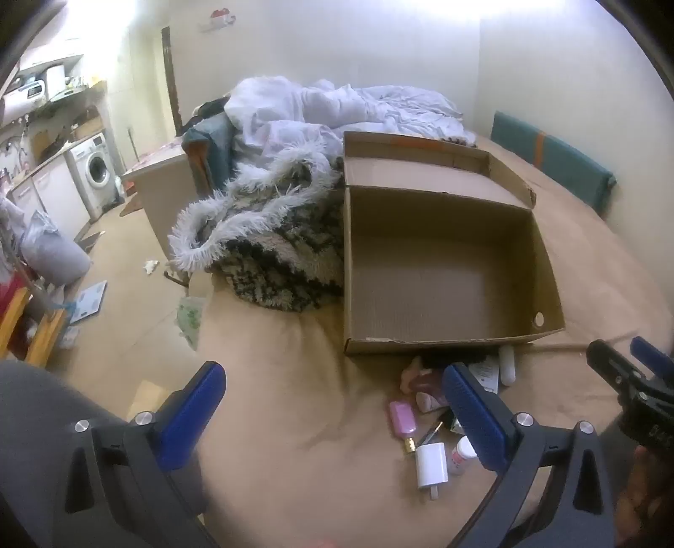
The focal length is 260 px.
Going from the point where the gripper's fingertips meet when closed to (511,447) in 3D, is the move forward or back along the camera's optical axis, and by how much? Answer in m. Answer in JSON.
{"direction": "back", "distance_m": 0.076}

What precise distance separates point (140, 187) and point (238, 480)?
945 millimetres

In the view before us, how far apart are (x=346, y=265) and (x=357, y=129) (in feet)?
2.768

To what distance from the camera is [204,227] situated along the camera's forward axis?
40.5cm

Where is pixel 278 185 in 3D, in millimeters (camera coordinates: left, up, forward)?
(85, 154, 369)

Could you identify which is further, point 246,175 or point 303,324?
point 246,175

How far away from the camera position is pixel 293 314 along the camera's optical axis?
0.357 meters

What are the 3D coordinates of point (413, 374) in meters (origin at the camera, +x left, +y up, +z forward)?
(-0.089, -0.099, 0.274)

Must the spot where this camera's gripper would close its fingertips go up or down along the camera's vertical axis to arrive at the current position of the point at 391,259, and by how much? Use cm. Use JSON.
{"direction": "up", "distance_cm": 7.5}

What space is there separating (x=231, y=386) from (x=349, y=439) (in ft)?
0.496

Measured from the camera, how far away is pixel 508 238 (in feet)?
1.187

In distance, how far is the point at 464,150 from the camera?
40.6cm

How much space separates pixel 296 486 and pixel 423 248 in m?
0.362

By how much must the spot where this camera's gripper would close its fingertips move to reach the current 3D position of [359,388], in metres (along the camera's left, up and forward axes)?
(-0.030, -0.081, 0.151)

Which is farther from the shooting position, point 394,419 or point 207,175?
point 207,175

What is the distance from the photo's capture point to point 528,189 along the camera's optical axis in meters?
0.301

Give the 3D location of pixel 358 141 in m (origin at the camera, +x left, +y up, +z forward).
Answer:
(-0.042, 0.258, 0.410)

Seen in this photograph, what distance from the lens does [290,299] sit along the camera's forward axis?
1.185 feet

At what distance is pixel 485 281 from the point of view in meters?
0.362

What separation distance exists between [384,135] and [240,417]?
1.595ft

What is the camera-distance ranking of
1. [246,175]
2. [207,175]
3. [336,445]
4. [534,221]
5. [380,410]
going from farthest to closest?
[207,175] → [246,175] → [534,221] → [380,410] → [336,445]

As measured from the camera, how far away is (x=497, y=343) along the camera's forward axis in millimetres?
258

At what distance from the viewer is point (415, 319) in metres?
0.338

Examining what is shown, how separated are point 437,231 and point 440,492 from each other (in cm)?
34.9

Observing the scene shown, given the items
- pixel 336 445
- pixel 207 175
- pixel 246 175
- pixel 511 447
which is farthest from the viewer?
pixel 207 175

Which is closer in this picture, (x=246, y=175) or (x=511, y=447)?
(x=511, y=447)

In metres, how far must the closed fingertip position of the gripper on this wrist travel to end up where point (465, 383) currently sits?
0.067
